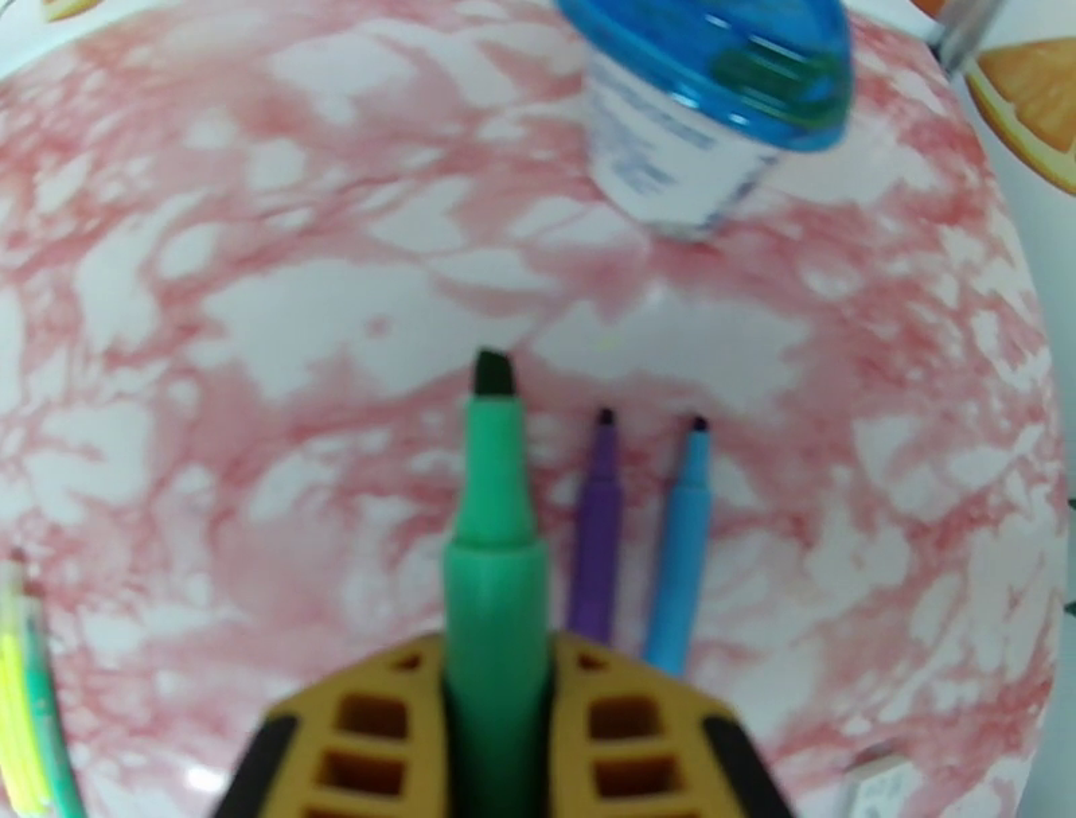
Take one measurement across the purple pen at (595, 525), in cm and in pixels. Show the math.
Physical size ≈ 1.5 cm
Edges: (575, 524), (621, 527)
Apparent size = √((621 - 575)² + (527 - 524)²) = 46 px
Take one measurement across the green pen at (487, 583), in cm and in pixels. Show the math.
Physical size ≈ 1.3 cm
Edges: (444, 584), (546, 582)
Apparent size = √((546 - 444)² + (584 - 582)²) = 102 px
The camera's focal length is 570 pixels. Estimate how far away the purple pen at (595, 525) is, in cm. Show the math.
Depth = focal length · physical size / apparent size = 570 · 1.5 / 46 = 18.6 cm
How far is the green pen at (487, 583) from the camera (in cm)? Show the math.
Depth = focal length · physical size / apparent size = 570 · 1.3 / 102 = 7.3 cm
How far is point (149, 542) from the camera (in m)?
0.181
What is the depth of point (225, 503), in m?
0.186
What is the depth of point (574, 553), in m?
0.183
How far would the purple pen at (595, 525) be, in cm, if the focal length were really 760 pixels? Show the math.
Depth = focal length · physical size / apparent size = 760 · 1.5 / 46 = 24.8 cm
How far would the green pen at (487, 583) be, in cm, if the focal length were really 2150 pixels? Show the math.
Depth = focal length · physical size / apparent size = 2150 · 1.3 / 102 = 27.4 cm
